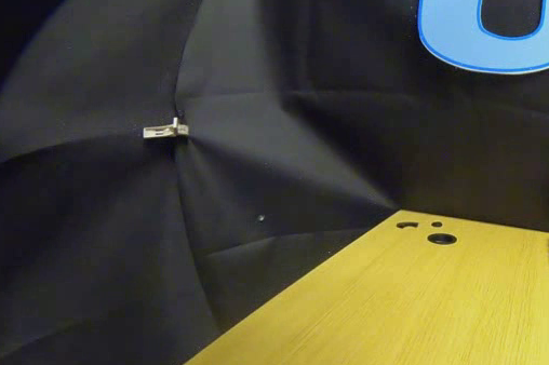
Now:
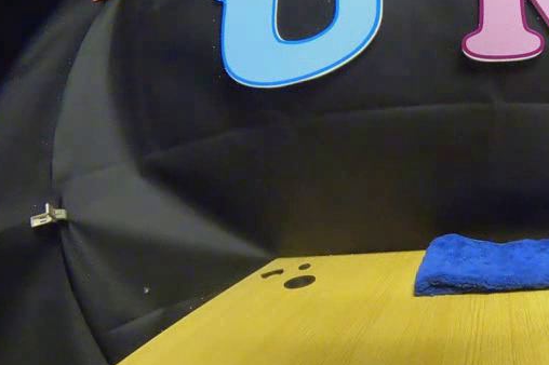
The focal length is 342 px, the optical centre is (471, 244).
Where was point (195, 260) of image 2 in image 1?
[323, 199]
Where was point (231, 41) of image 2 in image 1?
[429, 13]
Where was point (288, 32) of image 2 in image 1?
[491, 25]
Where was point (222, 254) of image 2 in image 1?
[351, 197]
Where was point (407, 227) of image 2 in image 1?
[531, 209]
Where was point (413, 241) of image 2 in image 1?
[532, 222]
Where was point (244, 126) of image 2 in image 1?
[420, 93]
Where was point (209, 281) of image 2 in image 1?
[330, 220]
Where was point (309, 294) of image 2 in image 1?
[459, 252]
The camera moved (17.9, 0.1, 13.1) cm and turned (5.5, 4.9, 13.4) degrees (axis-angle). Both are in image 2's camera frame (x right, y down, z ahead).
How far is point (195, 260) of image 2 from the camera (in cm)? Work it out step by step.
Same point in image 1: (323, 199)
Lens distortion: too large to triangulate
Depth ≈ 55.3 cm
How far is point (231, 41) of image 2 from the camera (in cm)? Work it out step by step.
Same point in image 1: (429, 13)
Lens distortion: too large to triangulate
Depth ≈ 37.0 cm
